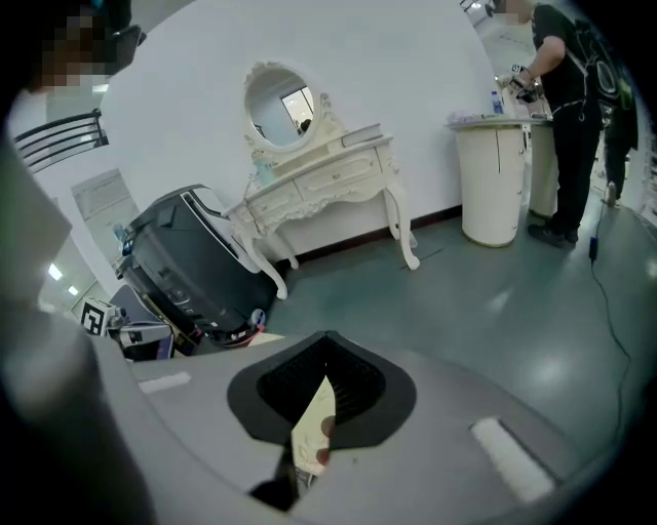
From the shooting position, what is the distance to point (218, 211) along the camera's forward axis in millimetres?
948

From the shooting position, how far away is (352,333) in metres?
0.75

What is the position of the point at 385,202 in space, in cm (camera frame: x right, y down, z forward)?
(40.3, -40.5, 103.9)

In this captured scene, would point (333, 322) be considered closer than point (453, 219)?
Yes

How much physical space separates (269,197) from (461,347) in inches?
43.88

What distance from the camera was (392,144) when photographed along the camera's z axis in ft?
2.79

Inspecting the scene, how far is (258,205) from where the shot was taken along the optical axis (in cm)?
74.9

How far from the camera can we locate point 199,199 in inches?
31.70

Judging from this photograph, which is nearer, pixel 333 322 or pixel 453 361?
pixel 453 361

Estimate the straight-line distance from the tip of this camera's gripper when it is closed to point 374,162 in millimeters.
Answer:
715

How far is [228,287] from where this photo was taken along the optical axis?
34.19 inches

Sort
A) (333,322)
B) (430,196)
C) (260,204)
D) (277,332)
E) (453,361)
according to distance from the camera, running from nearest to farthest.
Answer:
(453,361)
(260,204)
(333,322)
(277,332)
(430,196)

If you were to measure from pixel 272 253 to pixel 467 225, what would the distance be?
160.2 cm

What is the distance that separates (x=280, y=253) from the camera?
142.1cm

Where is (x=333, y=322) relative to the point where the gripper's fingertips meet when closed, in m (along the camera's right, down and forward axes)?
(0.030, 0.308, 0.741)

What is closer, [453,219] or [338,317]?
[338,317]

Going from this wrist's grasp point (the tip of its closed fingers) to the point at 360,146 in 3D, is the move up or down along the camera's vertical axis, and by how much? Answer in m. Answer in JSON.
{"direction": "up", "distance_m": 0.520}

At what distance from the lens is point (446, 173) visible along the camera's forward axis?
916 mm

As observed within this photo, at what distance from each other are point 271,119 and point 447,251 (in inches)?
58.39

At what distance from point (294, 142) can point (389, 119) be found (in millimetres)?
646

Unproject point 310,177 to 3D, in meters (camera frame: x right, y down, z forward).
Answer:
(-0.087, -0.381, 0.678)

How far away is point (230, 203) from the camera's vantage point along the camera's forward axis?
1.15 metres

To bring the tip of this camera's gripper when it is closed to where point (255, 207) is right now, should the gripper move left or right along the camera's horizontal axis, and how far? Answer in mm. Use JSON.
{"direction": "left", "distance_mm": 382}

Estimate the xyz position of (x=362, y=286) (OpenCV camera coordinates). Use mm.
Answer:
(216, 176, 971)

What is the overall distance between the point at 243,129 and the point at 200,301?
117.6 centimetres

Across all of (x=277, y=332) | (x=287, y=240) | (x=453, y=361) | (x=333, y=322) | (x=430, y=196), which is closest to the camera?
(x=453, y=361)

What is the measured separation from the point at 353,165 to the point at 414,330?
0.79 metres
